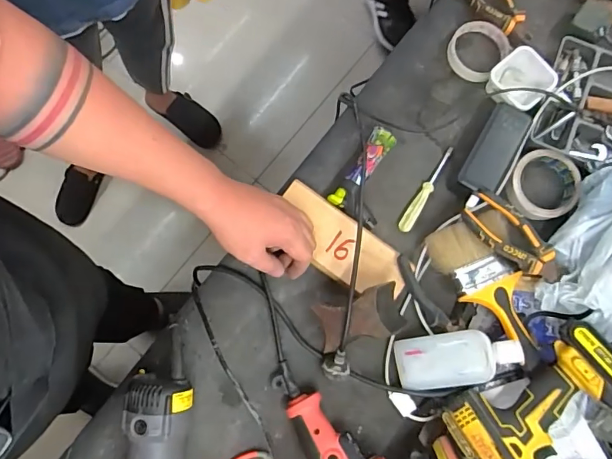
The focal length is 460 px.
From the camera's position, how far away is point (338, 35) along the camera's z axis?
152.1 centimetres

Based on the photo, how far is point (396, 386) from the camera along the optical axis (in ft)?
1.912

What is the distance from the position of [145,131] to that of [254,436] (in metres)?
0.392

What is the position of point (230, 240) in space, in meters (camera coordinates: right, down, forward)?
(-0.085, 0.012, 0.527)

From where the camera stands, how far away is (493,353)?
0.549 metres

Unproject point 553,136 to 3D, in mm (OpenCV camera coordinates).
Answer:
(348, -130, 652)

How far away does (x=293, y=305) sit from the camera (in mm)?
615

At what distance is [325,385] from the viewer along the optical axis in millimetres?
594

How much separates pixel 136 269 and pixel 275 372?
855 mm

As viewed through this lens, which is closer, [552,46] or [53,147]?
[53,147]

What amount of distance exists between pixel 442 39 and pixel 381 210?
0.275m

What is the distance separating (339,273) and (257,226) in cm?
13.9

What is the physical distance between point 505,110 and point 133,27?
0.781 meters

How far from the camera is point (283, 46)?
1.598 m

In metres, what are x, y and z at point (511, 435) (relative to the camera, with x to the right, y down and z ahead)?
(0.233, 0.234, 0.527)

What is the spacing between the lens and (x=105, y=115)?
41.8 centimetres

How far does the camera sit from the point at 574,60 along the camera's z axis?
2.187 ft

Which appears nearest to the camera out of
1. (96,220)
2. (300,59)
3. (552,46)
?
(552,46)

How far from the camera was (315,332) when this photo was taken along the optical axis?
607 mm

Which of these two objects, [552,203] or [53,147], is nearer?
[53,147]

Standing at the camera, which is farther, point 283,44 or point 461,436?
point 283,44

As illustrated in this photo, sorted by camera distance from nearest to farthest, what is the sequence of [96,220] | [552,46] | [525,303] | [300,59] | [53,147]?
1. [53,147]
2. [525,303]
3. [552,46]
4. [96,220]
5. [300,59]

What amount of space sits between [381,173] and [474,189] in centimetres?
12.8
